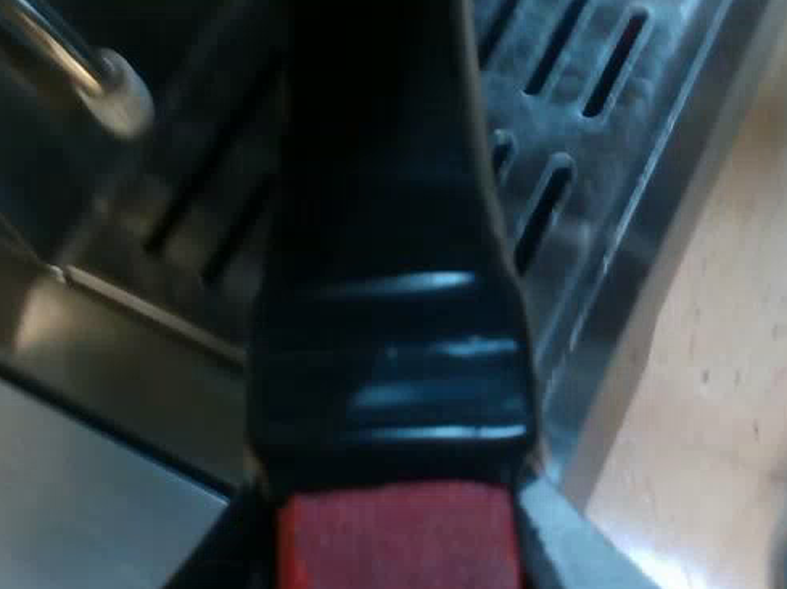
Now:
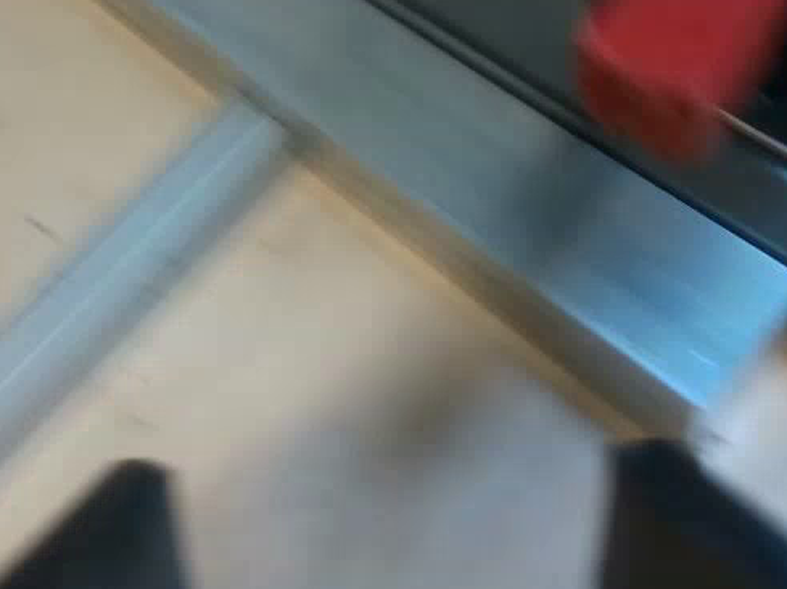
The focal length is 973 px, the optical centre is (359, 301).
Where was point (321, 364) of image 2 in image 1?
out of view
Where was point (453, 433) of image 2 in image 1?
out of view
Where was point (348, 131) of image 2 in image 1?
out of view
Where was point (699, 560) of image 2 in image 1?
on the gripper
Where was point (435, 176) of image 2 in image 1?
out of view
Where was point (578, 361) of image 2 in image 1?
out of view
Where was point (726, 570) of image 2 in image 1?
on the gripper
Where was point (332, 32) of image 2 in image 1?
out of view
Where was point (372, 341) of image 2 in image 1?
out of view
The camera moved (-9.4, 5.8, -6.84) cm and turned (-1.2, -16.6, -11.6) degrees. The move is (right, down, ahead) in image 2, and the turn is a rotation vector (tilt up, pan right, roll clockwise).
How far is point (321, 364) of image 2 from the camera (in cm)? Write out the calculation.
Match in image 1: out of view, so can't triangulate
Depth by eye ≈ 35.7 cm
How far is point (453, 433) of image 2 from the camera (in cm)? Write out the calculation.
Match in image 1: out of view, so can't triangulate
Depth by eye ≈ 33.4 cm
